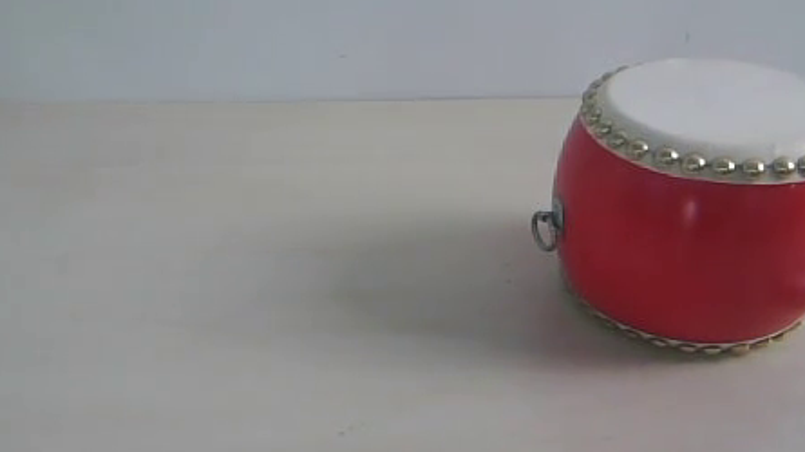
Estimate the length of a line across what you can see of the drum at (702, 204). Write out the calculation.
Actual size ≈ 14.0 cm
Edges: (647, 338), (760, 66)
Apparent size = √((760 - 647)² + (338 - 66)²) = 295 px
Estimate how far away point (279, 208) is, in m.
0.526
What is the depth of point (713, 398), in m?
0.394
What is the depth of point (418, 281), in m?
0.465
